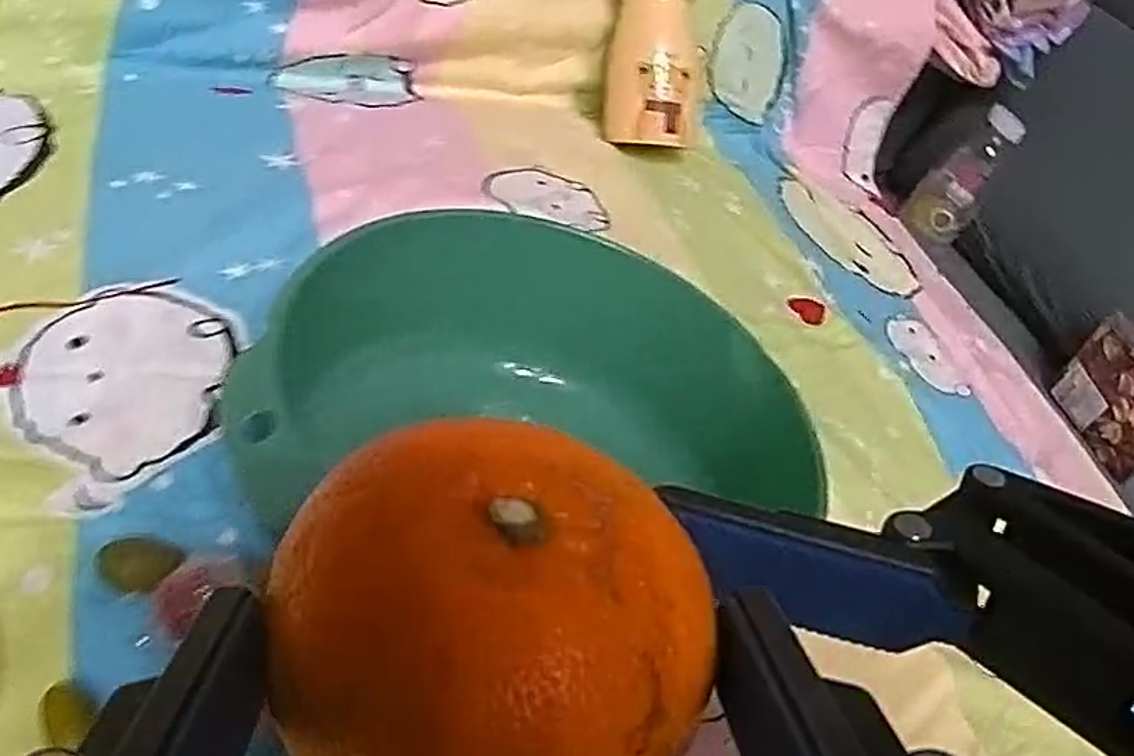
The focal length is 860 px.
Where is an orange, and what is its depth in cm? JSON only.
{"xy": [487, 609], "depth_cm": 9.3}
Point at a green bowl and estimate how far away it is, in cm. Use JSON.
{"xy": [457, 312], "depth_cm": 37.2}
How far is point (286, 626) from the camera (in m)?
0.102
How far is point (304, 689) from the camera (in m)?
0.098
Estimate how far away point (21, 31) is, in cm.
45.8
